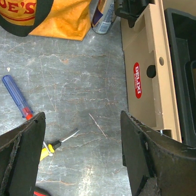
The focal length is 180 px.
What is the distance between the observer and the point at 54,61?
16.04 inches

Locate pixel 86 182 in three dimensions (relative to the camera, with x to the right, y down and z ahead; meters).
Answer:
(-0.025, 0.176, 0.376)

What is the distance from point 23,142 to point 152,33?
0.27 metres

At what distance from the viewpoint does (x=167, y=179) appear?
0.07 m

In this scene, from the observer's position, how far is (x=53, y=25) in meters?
0.39

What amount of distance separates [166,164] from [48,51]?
39.1 cm

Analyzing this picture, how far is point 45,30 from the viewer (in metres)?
0.39

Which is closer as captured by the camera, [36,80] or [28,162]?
[28,162]

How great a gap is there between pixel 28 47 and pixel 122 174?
1.166 feet

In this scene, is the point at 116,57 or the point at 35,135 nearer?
the point at 35,135

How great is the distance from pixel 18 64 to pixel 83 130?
203 millimetres

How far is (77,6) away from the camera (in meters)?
0.37

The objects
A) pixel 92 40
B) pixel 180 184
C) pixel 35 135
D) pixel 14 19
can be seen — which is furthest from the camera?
pixel 92 40

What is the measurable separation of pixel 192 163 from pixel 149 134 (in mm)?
45

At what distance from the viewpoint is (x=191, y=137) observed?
1.059 feet

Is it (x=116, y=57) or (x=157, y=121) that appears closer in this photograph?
(x=157, y=121)

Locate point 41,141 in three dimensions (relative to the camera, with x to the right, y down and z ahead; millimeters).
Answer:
(-42, 33, 132)

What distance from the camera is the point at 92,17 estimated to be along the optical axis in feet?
1.48

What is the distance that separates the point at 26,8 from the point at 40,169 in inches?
12.15

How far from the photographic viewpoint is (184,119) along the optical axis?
0.27m

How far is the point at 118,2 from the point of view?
0.30m

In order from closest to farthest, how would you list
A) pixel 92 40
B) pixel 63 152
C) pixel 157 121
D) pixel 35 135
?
pixel 35 135 < pixel 157 121 < pixel 63 152 < pixel 92 40

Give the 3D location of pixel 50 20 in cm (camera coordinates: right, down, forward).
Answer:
(-10.5, -17.0, 38.2)
